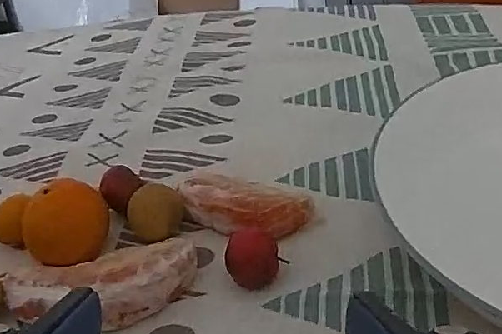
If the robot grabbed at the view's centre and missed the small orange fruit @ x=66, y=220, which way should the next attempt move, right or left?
left
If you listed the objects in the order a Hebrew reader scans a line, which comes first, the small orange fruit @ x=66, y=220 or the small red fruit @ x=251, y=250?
the small red fruit
